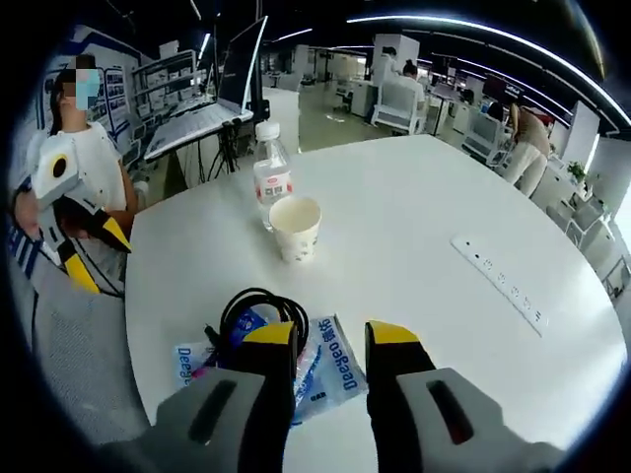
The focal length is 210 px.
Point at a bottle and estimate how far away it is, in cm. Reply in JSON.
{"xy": [272, 176], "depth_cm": 26.7}
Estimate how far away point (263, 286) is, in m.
0.27
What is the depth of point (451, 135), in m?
3.60
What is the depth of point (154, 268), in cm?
26.6
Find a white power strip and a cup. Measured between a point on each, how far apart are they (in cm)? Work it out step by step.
White power strip: at (467, 248), depth: about 33.1 cm
Cup: at (294, 216), depth: about 29.0 cm
Offset in the image plane: about 32.2 cm
Depth offset = 33.1 - 29.0 = 4.1 cm
Total distance = sqrt(offset in the image plane^2 + depth offset^2) = sqrt(32.2^2 + 4.1^2) = 32.5 cm
